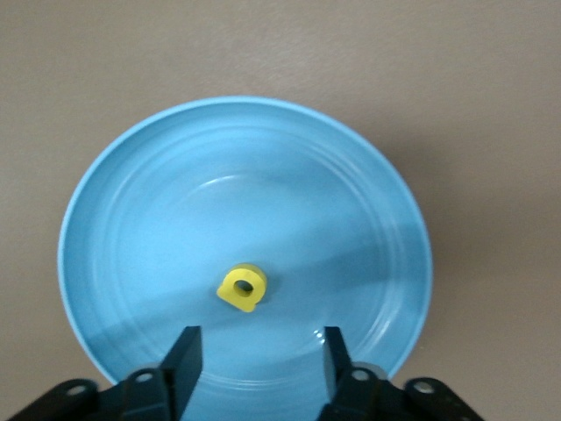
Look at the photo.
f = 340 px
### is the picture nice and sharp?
not really, it's a bit soft and blurry.

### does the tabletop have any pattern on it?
no, it looks like a plain, smooth brownish surface.

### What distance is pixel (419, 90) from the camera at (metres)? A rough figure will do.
The depth is 0.18 m.

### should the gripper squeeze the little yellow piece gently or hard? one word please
gently

